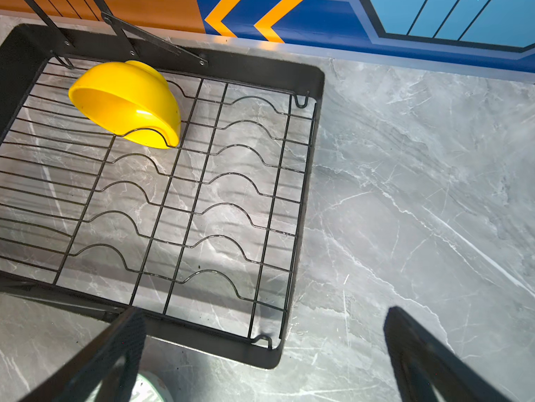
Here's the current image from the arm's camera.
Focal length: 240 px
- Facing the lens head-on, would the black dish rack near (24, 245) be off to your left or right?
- right
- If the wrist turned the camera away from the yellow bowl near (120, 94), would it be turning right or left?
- right
